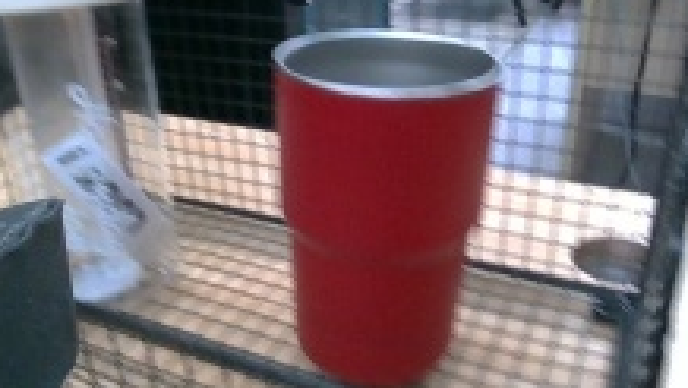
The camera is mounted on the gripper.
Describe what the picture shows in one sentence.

A red metal tumbler without a lid stands on a dark wire mesh rack, with a clear container holding a tag to its left.

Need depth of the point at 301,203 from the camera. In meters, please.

0.252 m

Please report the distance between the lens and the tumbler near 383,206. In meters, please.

0.236 m

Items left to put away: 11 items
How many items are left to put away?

There are 11 items left to put away.

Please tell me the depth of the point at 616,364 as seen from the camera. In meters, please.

0.300 m

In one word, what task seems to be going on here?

Grasping

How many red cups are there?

One red cup

